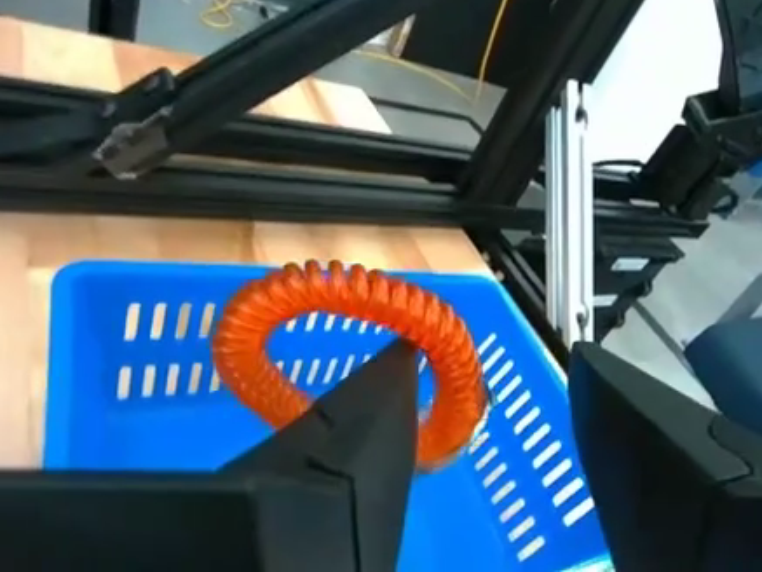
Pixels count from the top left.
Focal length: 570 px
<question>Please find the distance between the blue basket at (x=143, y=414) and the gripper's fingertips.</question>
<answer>Around 14.7 centimeters to the blue basket at (x=143, y=414).</answer>
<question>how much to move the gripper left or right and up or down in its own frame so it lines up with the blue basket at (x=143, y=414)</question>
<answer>It's 11.3 centimeters to the left and 6.1 centimeters down.</answer>
